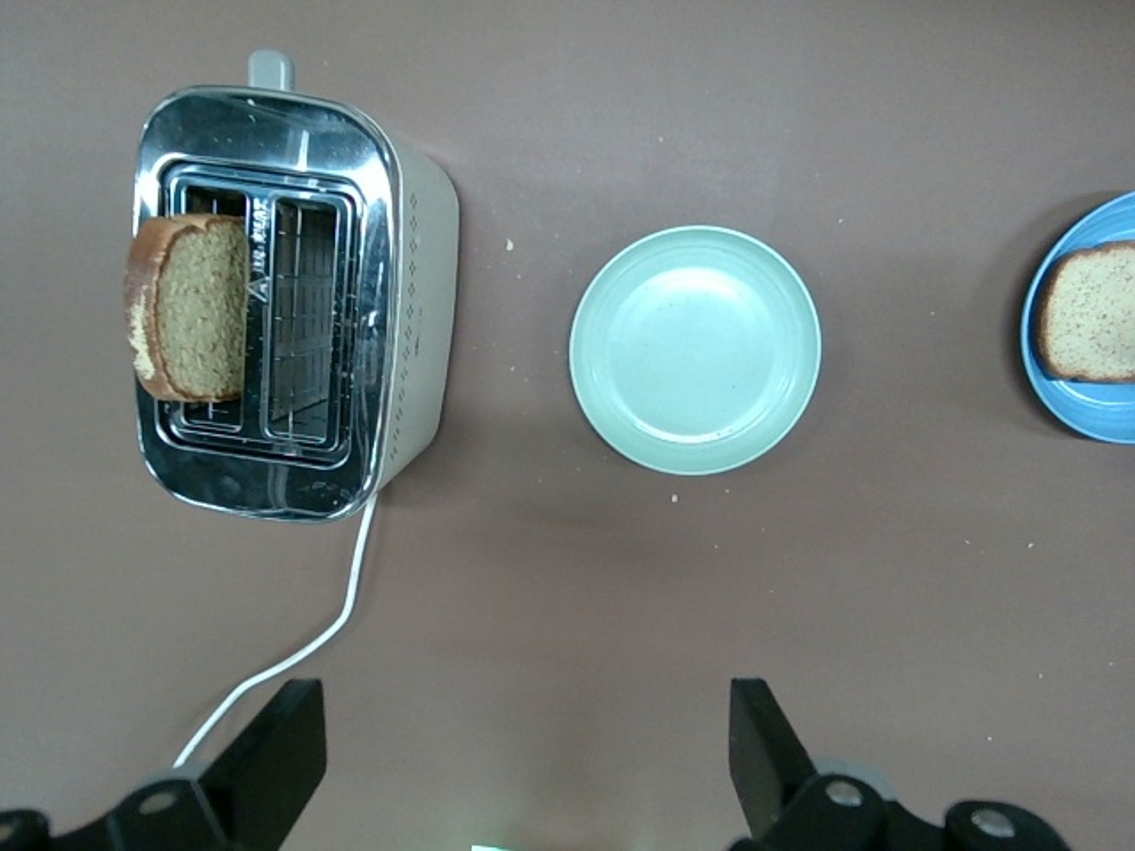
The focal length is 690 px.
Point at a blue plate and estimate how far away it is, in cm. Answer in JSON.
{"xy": [1096, 408], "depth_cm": 55.5}
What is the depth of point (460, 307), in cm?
56.9
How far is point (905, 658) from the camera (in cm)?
62.1
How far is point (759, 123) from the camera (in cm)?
53.0
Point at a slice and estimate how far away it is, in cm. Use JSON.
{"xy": [187, 266], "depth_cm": 36.6}
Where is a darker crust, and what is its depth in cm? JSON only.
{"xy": [160, 234], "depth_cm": 35.2}
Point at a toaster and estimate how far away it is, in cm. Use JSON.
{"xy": [348, 213], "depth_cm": 38.0}
